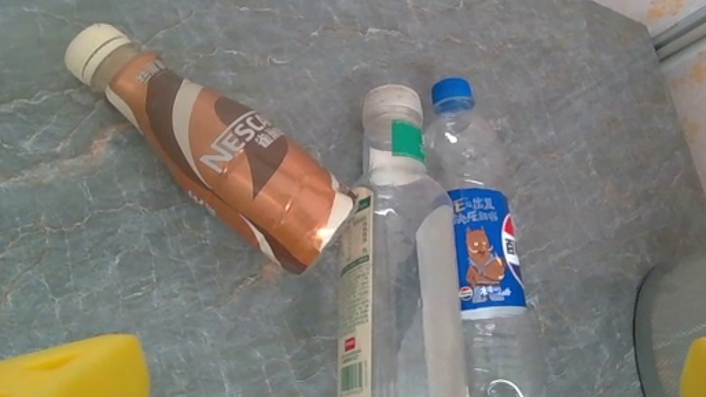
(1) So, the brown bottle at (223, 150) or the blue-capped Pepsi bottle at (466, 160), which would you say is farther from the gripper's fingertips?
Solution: blue-capped Pepsi bottle
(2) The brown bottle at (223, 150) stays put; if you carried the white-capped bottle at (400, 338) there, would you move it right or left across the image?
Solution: left
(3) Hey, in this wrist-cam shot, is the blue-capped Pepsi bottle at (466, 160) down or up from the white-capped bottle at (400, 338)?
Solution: up
